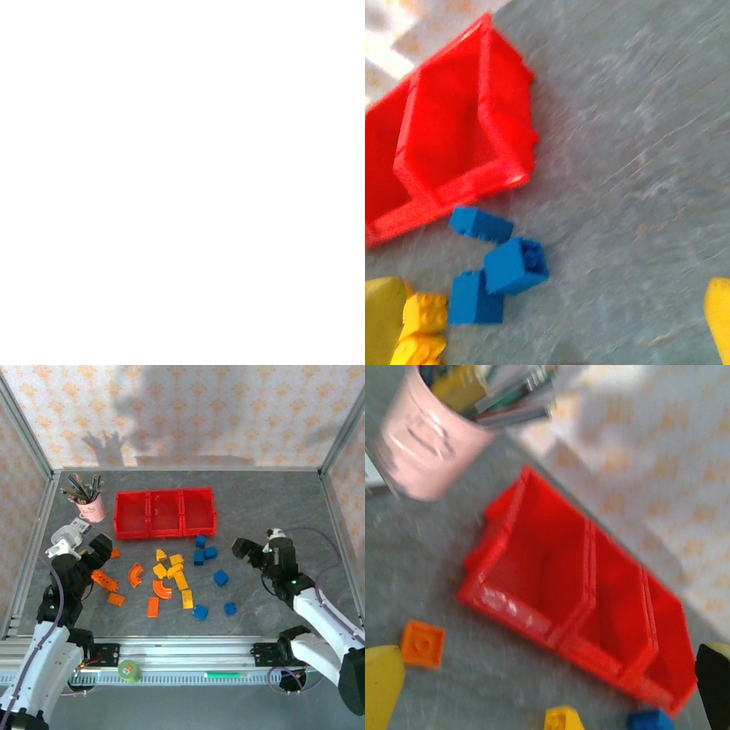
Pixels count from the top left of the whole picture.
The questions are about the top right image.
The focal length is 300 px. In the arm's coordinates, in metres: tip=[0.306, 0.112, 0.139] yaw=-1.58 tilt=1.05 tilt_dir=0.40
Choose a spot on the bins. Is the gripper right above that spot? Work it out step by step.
Bins: at (423, 144)
Where the gripper would land: (670, 308)
Offset right in the image ~ -0.206 m
Offset up in the image ~ 0.162 m
Image right, in the arm's axes = (cos(yaw), sin(yaw)) = (cos(-1.58), sin(-1.58)) = (-0.009, -1.000)
Image up, in the arm's axes = (-sin(yaw), cos(yaw)) = (1.000, -0.009)
Move = offset right * image right + offset up * image up = -0.206 * (-0.009, -1.000) + 0.162 * (1.000, -0.009) = (0.164, 0.205) m
Target = tip + move = (0.306, 0.112) + (0.164, 0.205) = (0.470, 0.317) m
Length of the move = sqrt(0.164**2 + 0.205**2) = 0.263 m
Lined up (within 0.02 m)? 0.263 >= 0.02, so no
